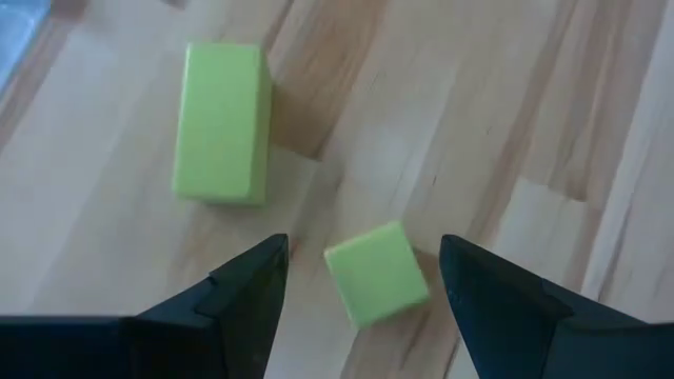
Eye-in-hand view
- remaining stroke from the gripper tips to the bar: 1.2 inches
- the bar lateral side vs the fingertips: left
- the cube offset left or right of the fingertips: 0.1 inches right
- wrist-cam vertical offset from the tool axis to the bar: 1.5 inches up
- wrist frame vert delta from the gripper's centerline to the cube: 0.5 inches down
